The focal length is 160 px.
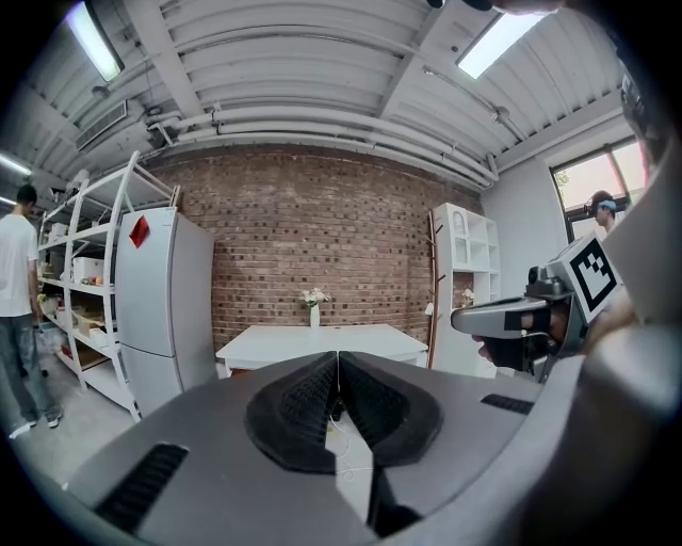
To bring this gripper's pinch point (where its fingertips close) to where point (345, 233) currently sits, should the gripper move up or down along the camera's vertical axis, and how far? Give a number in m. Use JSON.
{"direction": "up", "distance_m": 0.436}

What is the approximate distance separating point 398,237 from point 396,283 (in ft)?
1.536

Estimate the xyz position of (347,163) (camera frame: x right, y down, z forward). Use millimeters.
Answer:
(94, -1162, 1490)

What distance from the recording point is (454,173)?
1.644 meters

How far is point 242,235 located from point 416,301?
1.791 m

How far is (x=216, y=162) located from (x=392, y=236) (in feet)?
6.451

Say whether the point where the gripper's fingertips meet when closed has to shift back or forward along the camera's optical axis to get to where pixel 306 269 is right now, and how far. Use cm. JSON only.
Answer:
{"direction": "forward", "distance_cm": 125.3}

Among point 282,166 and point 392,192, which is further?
point 392,192

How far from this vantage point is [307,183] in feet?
4.564

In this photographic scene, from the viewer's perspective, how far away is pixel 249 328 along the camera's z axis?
114.6cm

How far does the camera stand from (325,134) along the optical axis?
49.98 inches

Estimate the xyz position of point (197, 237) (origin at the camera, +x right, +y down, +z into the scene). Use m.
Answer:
(-0.985, -0.261, 0.898)

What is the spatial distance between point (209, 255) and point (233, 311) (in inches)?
20.19

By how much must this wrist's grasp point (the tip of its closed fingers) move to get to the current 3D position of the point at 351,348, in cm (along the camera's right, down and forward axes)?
(6.5, 38.7, 80.1)

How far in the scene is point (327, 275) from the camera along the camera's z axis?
140.0 cm

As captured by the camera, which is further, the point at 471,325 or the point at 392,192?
the point at 392,192

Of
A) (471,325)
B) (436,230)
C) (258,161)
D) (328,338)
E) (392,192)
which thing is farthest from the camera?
(392,192)

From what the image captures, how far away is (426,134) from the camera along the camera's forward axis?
1.231 m

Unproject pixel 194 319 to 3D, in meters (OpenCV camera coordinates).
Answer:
(-1.004, 0.312, 0.878)

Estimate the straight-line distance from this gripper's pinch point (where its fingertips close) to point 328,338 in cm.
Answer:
103.7

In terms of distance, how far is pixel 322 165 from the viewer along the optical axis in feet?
4.694

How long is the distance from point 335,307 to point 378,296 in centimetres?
42.9

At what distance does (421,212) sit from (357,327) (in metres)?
1.438

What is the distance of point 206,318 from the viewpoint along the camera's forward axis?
3.411 ft

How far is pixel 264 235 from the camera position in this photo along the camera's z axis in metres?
1.299

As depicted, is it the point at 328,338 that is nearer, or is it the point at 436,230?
the point at 328,338

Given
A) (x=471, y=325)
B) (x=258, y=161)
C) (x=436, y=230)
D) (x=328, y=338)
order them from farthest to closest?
(x=258, y=161) → (x=436, y=230) → (x=328, y=338) → (x=471, y=325)
